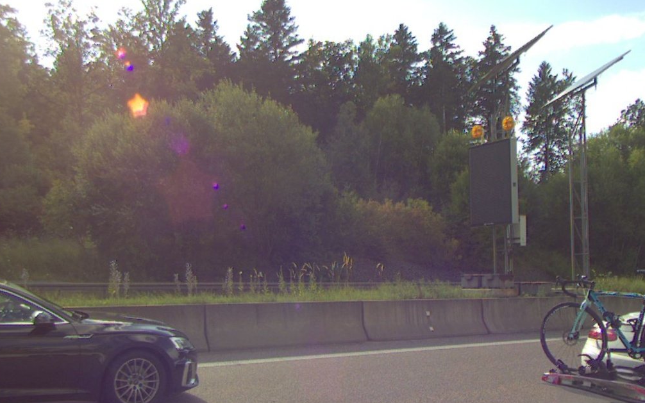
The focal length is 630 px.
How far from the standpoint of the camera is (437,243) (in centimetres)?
4669

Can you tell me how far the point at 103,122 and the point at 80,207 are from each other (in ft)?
16.6

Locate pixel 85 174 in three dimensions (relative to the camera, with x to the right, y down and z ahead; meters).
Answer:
(-12.15, -1.35, 31.76)

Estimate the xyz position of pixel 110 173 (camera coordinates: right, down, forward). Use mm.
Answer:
(-10708, -1354, 31369)

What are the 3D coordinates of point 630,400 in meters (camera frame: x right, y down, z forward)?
(2.53, 1.58, 5.30)

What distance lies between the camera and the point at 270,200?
1438 inches

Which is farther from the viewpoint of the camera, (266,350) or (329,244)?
(329,244)

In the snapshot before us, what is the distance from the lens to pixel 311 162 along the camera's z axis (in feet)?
127

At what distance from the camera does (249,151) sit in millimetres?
34589

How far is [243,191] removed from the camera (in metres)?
36.4

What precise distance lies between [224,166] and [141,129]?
15.4 feet

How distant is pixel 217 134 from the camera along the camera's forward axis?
34.8m

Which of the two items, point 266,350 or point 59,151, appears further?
point 59,151

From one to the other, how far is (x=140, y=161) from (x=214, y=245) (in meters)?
6.97

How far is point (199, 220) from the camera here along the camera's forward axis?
34.3 metres

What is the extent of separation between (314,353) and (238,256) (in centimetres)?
2839

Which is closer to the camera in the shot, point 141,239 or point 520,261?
point 141,239

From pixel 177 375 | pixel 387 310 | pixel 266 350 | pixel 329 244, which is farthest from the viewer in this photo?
pixel 329 244

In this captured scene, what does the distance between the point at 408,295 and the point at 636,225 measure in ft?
163

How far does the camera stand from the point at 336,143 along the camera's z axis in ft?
223

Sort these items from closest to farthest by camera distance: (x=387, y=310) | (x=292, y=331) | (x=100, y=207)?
(x=292, y=331), (x=387, y=310), (x=100, y=207)

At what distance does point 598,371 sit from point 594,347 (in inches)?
8.3

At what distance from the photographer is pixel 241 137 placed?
113ft
